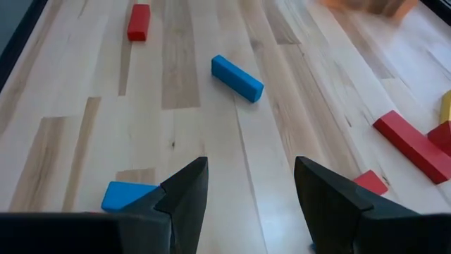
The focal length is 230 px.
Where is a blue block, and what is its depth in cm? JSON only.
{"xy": [246, 85], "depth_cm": 27.9}
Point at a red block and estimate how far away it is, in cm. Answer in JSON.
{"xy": [425, 154], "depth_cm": 25.1}
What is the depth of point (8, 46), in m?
0.307
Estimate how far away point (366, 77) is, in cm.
33.5
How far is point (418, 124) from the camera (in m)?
0.294
